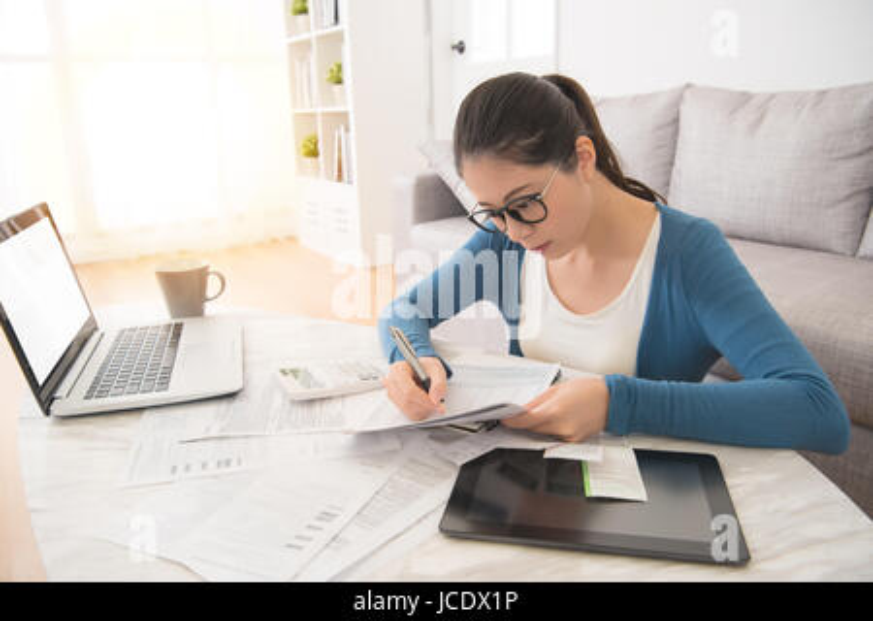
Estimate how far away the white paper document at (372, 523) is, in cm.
61.8
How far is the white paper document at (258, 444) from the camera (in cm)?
73.8
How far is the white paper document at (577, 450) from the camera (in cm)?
69.6
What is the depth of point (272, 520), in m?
0.60
